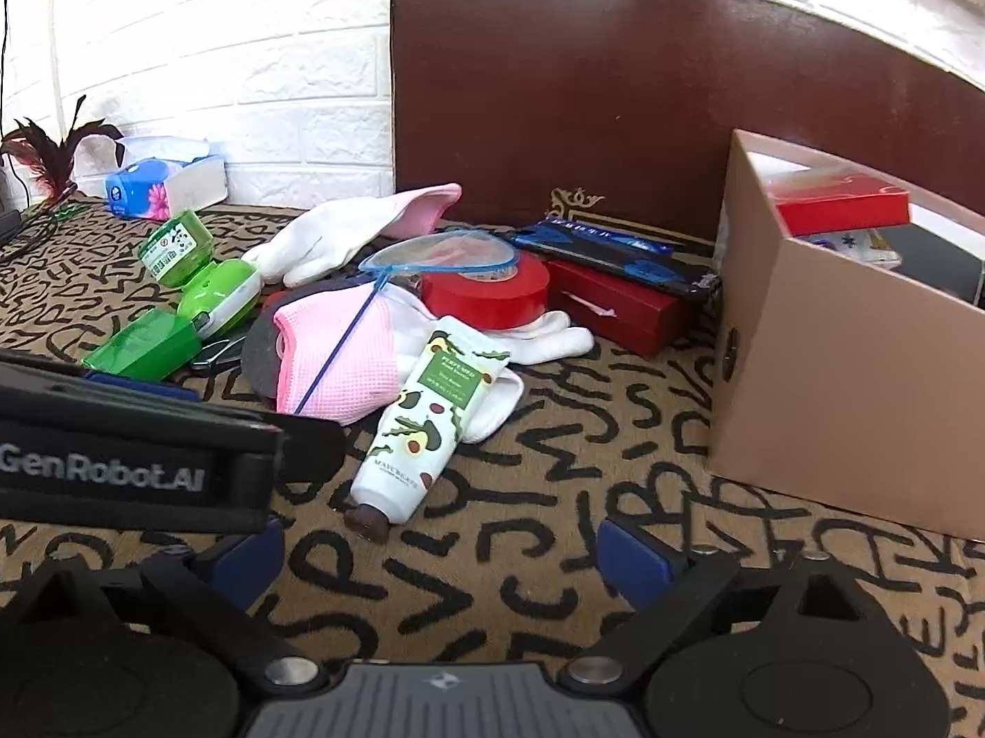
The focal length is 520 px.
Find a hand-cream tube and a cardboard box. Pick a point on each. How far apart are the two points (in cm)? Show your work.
Hand-cream tube: at (420, 429), depth ~ 21.1 cm
Cardboard box: at (852, 370), depth ~ 15.5 cm
Offset across the image ~ 16.9 cm
Depth offset = 21.1 - 15.5 = 5.6 cm
Distance = sqrt(offset across the image**2 + depth offset**2) = sqrt(16.9**2 + 5.6**2) = 17.8 cm
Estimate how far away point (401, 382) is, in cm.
24.0
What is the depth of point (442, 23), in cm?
37.6
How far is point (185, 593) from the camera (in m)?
0.072
